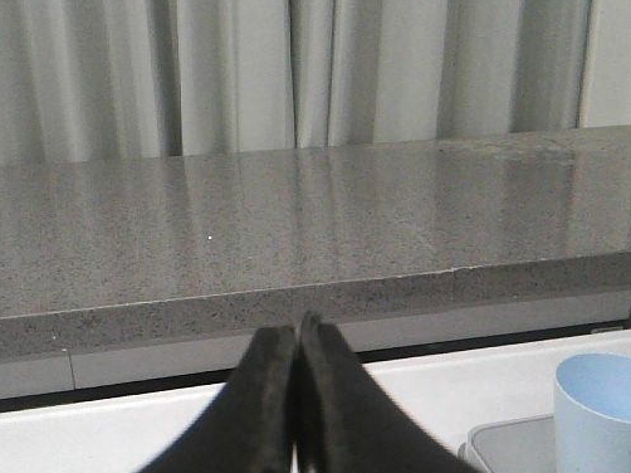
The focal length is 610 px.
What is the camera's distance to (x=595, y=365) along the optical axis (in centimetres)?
41.2

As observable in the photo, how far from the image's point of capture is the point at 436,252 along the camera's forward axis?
65.5cm

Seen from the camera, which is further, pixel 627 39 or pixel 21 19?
pixel 627 39

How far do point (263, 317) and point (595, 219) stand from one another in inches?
16.75

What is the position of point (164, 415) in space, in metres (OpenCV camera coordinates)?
(-0.136, 0.160, 0.553)

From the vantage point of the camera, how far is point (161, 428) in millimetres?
536

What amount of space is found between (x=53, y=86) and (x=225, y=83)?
0.301m

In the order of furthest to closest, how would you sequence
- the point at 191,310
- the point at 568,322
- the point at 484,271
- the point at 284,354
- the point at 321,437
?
1. the point at 568,322
2. the point at 484,271
3. the point at 191,310
4. the point at 284,354
5. the point at 321,437

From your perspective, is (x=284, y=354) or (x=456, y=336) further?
(x=456, y=336)

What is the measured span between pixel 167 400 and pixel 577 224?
49.5 cm

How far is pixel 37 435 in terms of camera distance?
529mm

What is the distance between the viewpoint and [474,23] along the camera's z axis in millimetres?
1225

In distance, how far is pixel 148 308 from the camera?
0.554 metres

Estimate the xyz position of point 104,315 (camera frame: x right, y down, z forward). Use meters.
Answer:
(-0.188, 0.070, 0.547)

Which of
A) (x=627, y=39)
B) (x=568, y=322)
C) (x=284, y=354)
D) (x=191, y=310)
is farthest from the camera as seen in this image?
(x=627, y=39)

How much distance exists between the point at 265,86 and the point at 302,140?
0.126m

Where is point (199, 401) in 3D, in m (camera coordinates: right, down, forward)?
(-0.107, 0.152, 0.570)

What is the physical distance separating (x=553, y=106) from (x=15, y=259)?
1.072 m

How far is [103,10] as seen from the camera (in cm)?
106.1

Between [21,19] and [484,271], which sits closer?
[484,271]

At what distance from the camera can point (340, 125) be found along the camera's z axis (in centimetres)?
118.9

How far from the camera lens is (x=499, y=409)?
559 millimetres

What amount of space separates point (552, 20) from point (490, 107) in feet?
0.654
